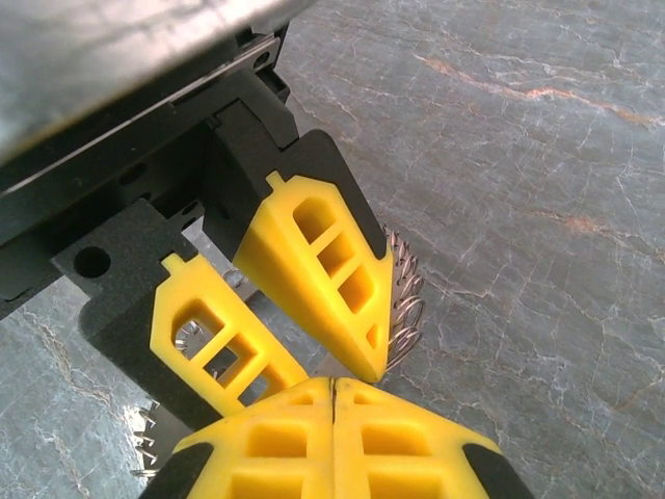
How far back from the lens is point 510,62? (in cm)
Maybe 31.1 centimeters.

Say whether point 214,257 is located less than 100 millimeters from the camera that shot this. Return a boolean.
false

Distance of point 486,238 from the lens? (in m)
It's 0.239 meters away.

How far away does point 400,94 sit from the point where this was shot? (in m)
Around 0.307 meters.

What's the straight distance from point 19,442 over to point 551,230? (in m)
The distance is about 0.312 meters.

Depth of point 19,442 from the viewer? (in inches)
About 8.2 inches from the camera.

